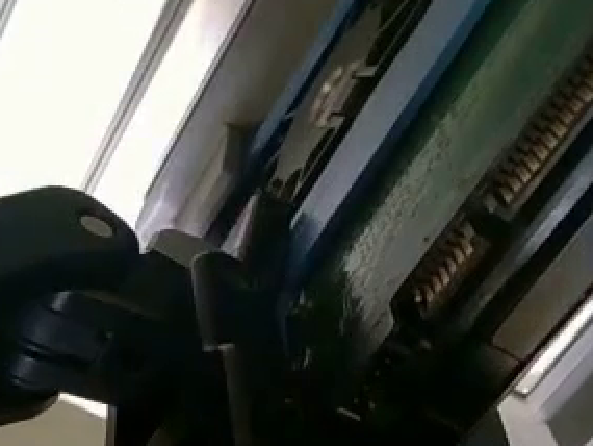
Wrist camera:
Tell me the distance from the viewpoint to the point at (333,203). ~13cm
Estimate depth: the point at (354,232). ~13cm
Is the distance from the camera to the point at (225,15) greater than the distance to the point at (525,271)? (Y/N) Y
